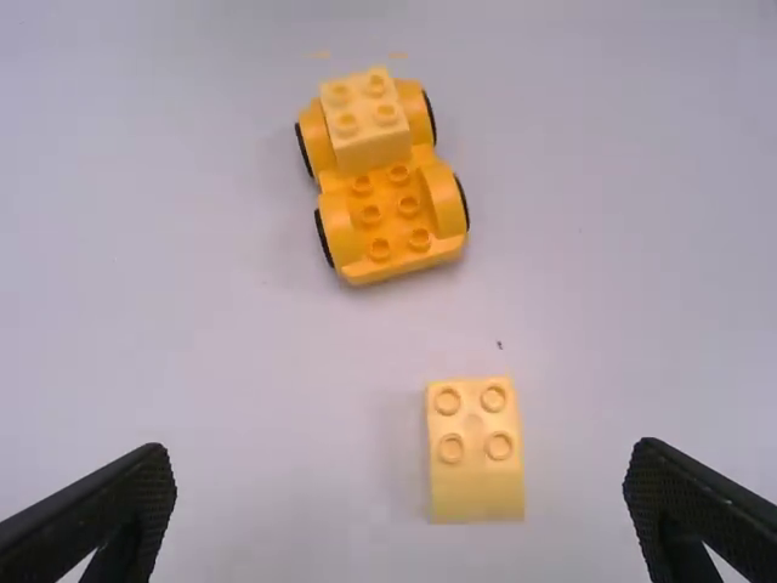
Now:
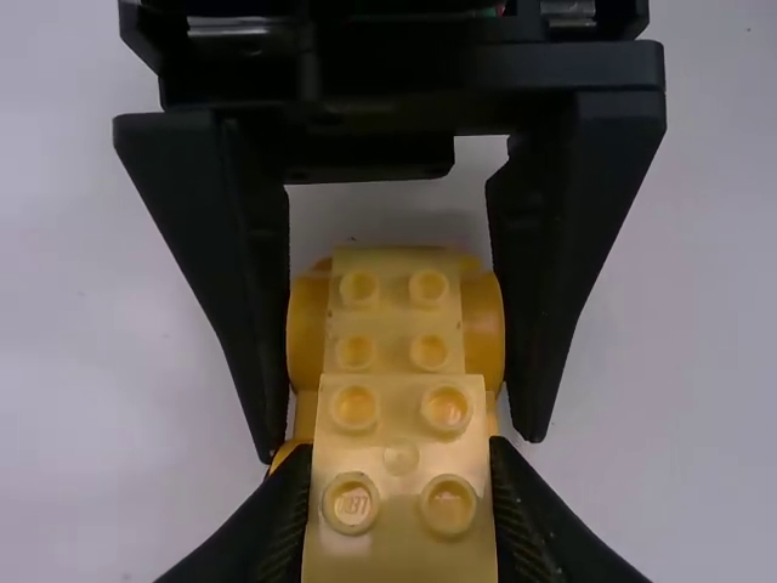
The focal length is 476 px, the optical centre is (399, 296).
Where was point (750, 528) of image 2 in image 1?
[610, 190]
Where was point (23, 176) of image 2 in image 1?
[110, 81]
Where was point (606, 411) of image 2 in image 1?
[524, 147]
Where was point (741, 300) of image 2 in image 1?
[605, 74]
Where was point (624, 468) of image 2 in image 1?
[538, 174]
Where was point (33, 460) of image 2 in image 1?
[186, 234]
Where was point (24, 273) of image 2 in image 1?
[137, 139]
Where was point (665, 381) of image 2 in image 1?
[559, 126]
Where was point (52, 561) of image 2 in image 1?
[218, 276]
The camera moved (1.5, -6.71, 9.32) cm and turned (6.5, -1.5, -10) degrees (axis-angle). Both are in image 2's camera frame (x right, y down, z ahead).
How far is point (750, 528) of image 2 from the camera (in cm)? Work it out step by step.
Match in image 1: (610, 190)
Lens distortion: small
Corrected for the turn = (610, 190) rotated by (-6.5, 1.5, 10) degrees = (632, 283)
Disparity in y = 283 - 528 = -245 px
Pixels from centre = 283 - 296 = -13 px
Depth = (focal length * move down - pixels from centre * move ahead) / disparity = (476 * (-6.71) - (-13) * 9.32) / (-245) = (-3193.96 - (-121.16)) / (-245) = -3072.8 / (-245) = 12.5 cm
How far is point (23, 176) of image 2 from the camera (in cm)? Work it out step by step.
Match in image 1: (110, 81)
Lens distortion: small
Corrected for the turn = (110, 81) rotated by (-6.5, 1.5, 10) degrees = (174, 103)
Disparity in x = 174 - 23 = 151 px
Pixels from centre = 174 - 399 = -225 px
Depth = (focal length * move right - pixels from centre * move ahead) / disparity = (476 * 1.5 - (-225) * 9.32) / 151 = (714 - (-2097)) / 151 = 2811 / 151 = 18.6 cm
